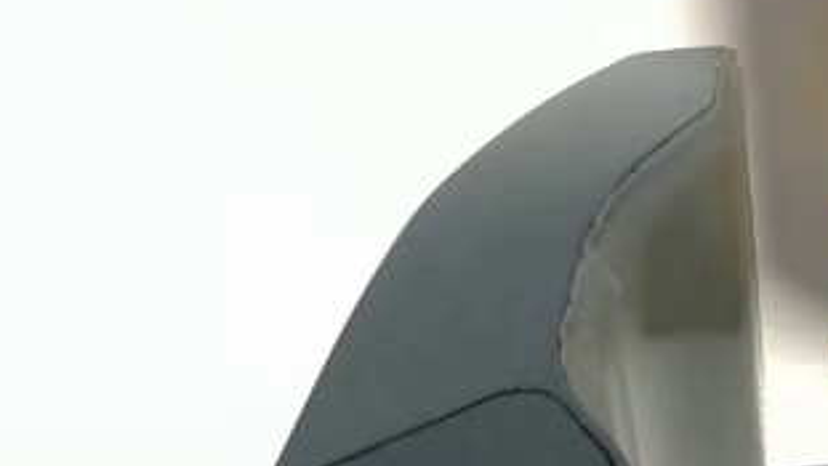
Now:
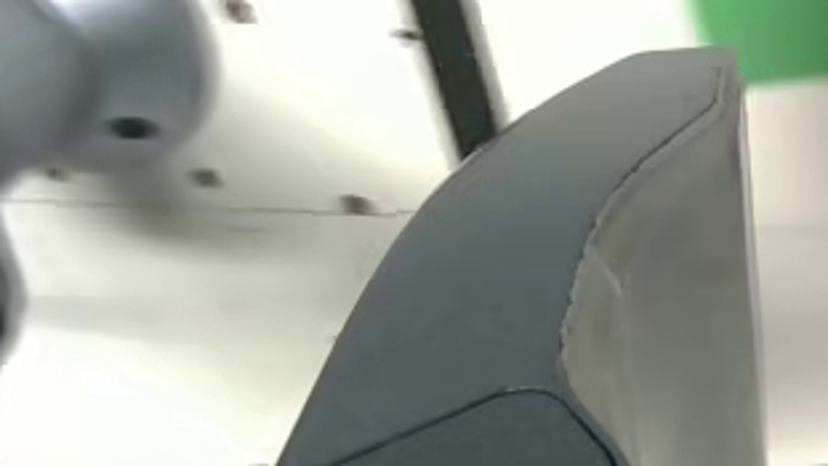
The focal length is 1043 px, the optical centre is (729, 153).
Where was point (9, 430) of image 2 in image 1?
out of view
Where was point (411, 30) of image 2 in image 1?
out of view
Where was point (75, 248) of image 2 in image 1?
out of view
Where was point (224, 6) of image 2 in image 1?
out of view
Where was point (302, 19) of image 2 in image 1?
out of view
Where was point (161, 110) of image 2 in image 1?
out of view
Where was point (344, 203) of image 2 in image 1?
out of view
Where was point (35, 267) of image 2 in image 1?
out of view
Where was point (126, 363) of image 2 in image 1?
out of view
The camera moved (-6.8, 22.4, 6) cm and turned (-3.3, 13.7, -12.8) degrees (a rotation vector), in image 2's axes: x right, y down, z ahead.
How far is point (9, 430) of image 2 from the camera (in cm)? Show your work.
Same point in image 1: out of view, so can't triangulate
Depth ≈ 44.3 cm
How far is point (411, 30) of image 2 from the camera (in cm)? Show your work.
Same point in image 1: out of view, so can't triangulate
Depth ≈ 28.3 cm
